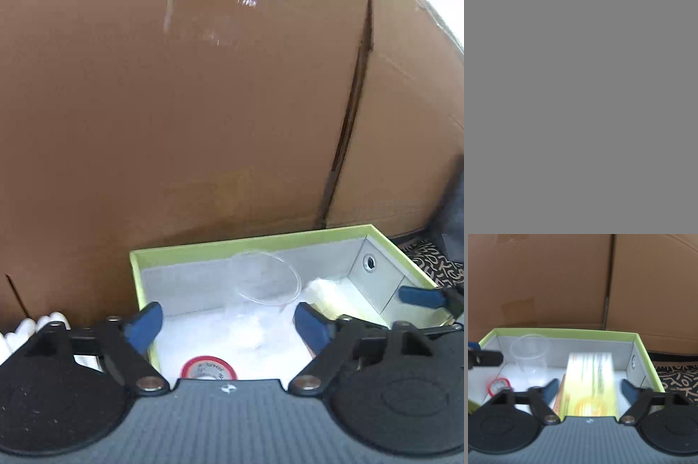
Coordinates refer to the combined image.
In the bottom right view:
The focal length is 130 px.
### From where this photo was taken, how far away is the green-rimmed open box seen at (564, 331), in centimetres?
20.0 cm

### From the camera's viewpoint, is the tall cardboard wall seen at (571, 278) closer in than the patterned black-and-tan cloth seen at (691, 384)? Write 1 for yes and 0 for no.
1

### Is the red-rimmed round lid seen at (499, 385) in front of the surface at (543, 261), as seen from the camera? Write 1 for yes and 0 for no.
0

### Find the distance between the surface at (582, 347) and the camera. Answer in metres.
0.208 m

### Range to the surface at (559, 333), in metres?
0.202 m

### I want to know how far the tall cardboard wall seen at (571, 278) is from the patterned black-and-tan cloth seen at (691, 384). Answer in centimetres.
39.8 cm

